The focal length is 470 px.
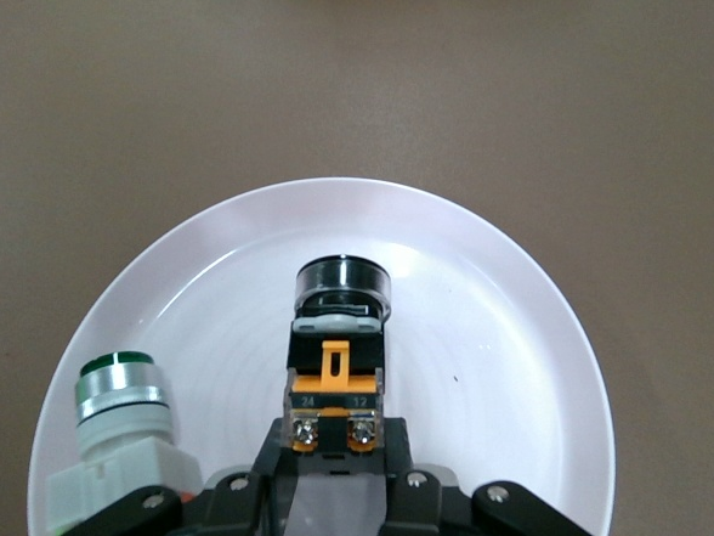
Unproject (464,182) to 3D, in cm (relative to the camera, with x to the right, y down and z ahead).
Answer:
(5.2, -4.1, 22.4)

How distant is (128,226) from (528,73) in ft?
0.74

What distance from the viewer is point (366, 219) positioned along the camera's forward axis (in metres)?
0.20

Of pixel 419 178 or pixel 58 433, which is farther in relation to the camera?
pixel 419 178

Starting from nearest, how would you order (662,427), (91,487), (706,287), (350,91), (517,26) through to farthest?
(91,487)
(662,427)
(706,287)
(350,91)
(517,26)

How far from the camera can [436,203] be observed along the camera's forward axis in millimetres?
195

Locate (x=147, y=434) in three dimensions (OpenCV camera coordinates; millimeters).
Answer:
(-68, 54, 153)

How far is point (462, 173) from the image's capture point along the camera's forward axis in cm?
22.7

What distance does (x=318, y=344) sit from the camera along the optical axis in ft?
0.49

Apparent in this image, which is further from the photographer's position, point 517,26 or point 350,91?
point 517,26

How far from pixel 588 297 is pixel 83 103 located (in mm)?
283

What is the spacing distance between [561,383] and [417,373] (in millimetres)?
51

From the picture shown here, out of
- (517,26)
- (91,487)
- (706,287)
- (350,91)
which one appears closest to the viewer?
(91,487)

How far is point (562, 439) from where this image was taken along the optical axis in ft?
0.51

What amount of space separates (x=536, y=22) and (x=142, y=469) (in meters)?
0.31

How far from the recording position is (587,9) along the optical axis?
29.0 centimetres

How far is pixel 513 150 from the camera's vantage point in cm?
23.3

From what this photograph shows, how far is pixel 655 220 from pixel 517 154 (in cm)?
6.9

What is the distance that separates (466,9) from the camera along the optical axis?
29.7 centimetres

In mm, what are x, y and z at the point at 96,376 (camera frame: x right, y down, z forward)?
(-85, 35, 154)

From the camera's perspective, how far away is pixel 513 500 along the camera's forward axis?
0.10 meters

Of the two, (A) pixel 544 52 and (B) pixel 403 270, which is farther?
(A) pixel 544 52

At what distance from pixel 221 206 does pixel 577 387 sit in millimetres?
155
